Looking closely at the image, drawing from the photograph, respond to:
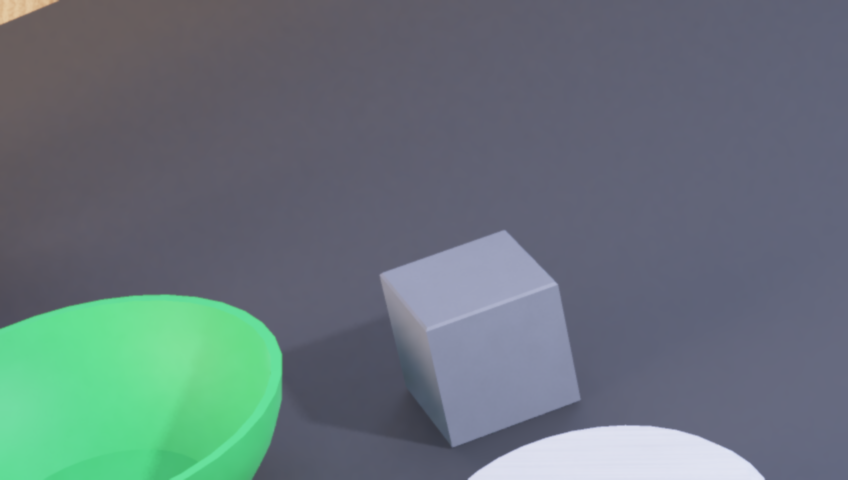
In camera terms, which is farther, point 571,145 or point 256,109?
point 256,109

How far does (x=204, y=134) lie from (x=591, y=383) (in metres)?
0.255

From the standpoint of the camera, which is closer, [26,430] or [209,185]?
[26,430]

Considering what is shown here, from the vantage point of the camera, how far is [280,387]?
2.127 feet

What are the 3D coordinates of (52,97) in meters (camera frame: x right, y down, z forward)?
(-0.146, -0.056, 0.954)

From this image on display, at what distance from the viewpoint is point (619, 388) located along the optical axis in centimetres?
68.3

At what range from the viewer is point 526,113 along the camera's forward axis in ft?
2.806

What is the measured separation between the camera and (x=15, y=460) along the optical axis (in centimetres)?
69.4

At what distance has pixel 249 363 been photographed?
0.679 metres

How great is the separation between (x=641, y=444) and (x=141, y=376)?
0.176m

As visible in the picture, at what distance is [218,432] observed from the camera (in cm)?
68.5

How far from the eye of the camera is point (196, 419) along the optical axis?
69.3 cm

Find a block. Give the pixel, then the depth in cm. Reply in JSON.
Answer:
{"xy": [481, 337], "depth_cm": 66.1}

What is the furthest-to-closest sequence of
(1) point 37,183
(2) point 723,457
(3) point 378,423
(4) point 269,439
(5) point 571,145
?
(1) point 37,183 → (5) point 571,145 → (3) point 378,423 → (4) point 269,439 → (2) point 723,457

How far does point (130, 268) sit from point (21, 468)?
13.0 centimetres

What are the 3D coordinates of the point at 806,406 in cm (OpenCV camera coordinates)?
(10.4, 4.5, 65.7)

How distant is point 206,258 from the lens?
0.805m
